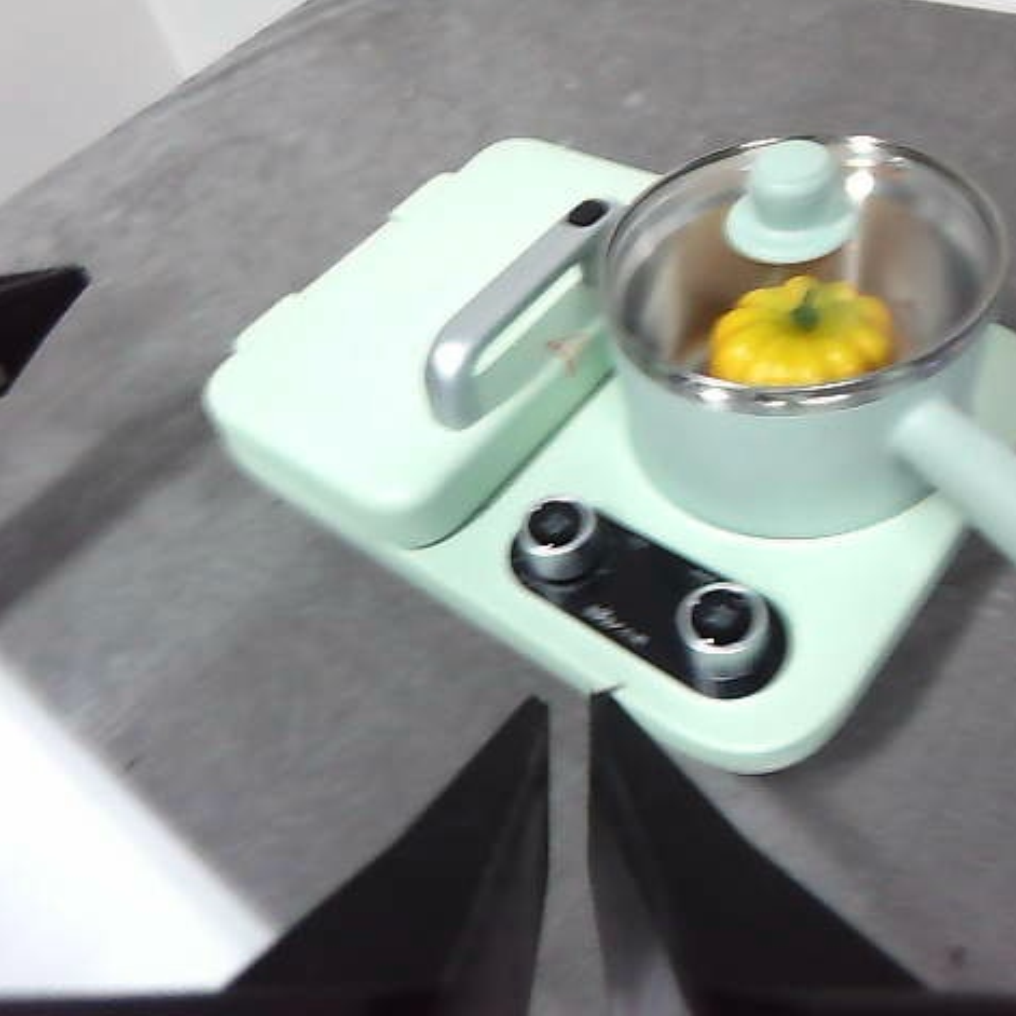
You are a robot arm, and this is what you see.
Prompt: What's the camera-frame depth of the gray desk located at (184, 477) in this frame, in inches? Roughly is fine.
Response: The camera is 23 inches from the gray desk located at (184, 477).

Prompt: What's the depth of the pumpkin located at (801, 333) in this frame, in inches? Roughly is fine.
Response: The camera is 16 inches from the pumpkin located at (801, 333).

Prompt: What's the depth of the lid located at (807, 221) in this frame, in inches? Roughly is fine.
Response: The camera is 15 inches from the lid located at (807, 221).

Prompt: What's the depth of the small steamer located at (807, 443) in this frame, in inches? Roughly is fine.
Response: The camera is 14 inches from the small steamer located at (807, 443).

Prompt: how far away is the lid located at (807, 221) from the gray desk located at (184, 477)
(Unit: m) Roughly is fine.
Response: 0.39 metres or so.

